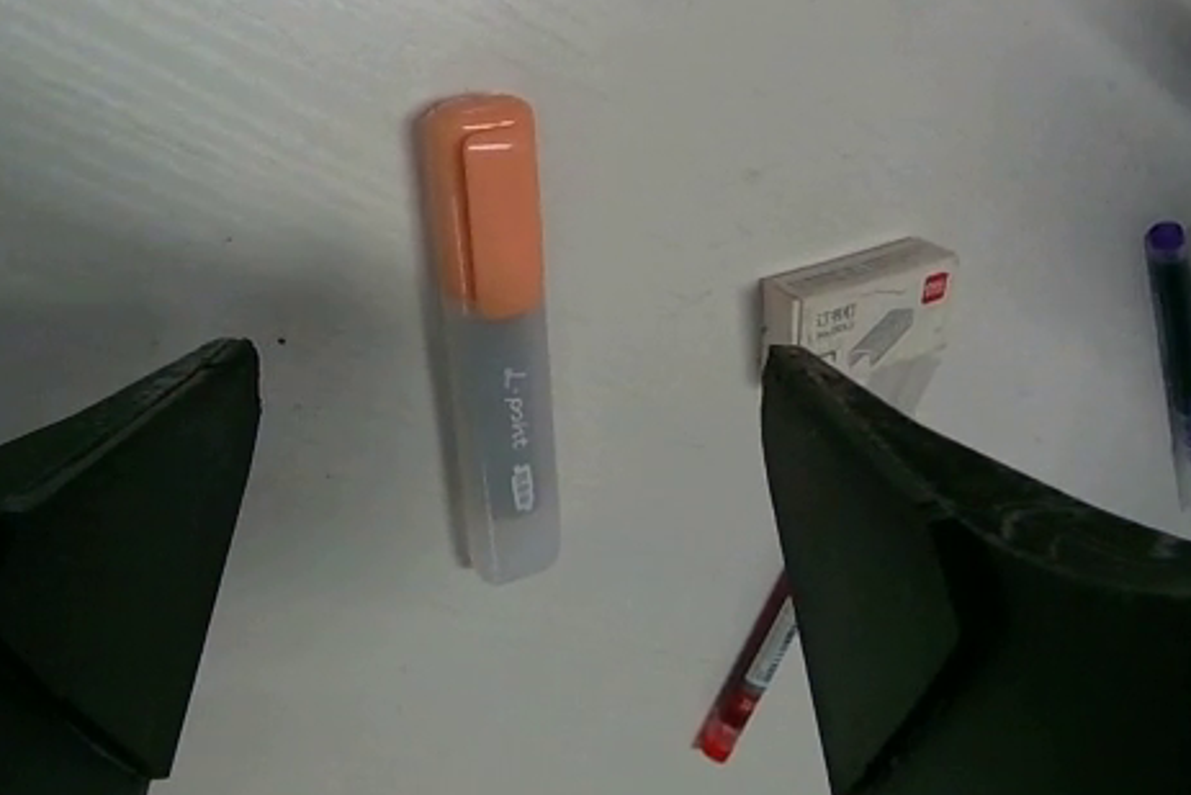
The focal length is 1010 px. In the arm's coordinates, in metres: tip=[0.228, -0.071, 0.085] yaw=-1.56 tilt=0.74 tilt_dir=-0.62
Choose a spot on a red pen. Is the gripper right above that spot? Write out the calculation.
Red pen: at (770, 641)
Spot straight below the gripper: (348, 234)
Error right in the picture ≈ 0.119 m
Error up in the picture ≈ -0.143 m
Picture right, in the arm's axes = (cos(yaw), sin(yaw)) = (cos(-1.56), sin(-1.56)) = (0.011, -1.000)
Picture up, in the arm's axes = (-sin(yaw), cos(yaw)) = (1.000, 0.011)
Move = error right * picture right + error up * picture up = 0.119 * (0.011, -1.000) + (-0.143) * (1.000, 0.011) = (-0.142, -0.121) m
Target = tip + move = (0.228, -0.071) + (-0.142, -0.121) = (0.086, -0.192) m
Length of the move = sqrt((-0.142)^2 + (-0.121)^2) = 0.187 m
Lined up (within 0.02 m)? 0.187 >= 0.02, so no
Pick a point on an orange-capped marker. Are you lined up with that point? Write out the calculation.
Orange-capped marker: at (477, 140)
Spot straight below the gripper: (348, 234)
Error right in the picture ≈ 0.023 m
Error up in the picture ≈ 0.021 m
Picture right, in the arm's axes = (cos(yaw), sin(yaw)) = (cos(-1.56), sin(-1.56)) = (0.011, -1.000)
Picture up, in the arm's axes = (-sin(yaw), cos(yaw)) = (1.000, 0.011)
Move = error right * picture right + error up * picture up = 0.023 * (0.011, -1.000) + 0.021 * (1.000, 0.011) = (0.021, -0.023) m
Target = tip + move = (0.228, -0.071) + (0.021, -0.023) = (0.249, -0.094) m
Length of the move = sqrt(0.021^2 + (-0.023)^2) = 0.031 m
Lined up (within 0.02 m)? 0.031 >= 0.02, so no
